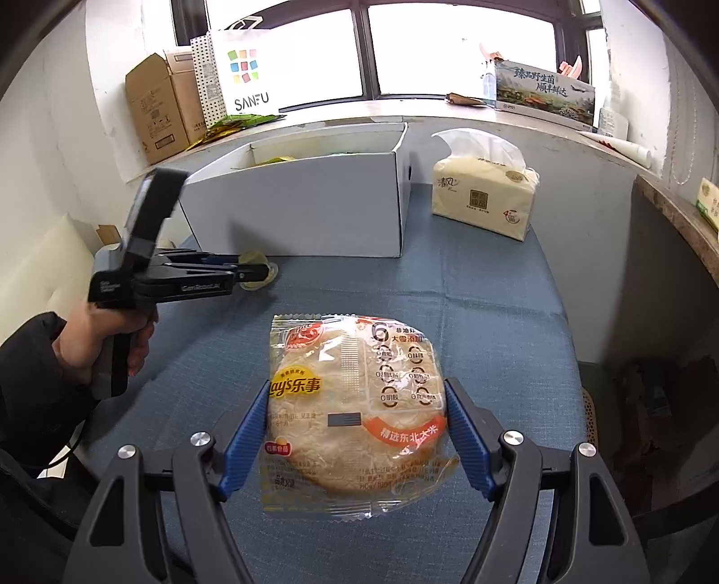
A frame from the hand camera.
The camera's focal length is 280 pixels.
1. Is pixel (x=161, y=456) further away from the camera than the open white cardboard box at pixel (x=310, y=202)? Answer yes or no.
No
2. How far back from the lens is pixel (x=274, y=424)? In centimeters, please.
9.5 centimeters
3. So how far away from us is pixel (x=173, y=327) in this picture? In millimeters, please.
273 millimeters
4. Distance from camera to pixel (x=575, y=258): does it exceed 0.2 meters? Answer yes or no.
Yes
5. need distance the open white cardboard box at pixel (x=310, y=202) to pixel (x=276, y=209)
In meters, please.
0.043 meters
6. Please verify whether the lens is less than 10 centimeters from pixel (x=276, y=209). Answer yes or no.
No
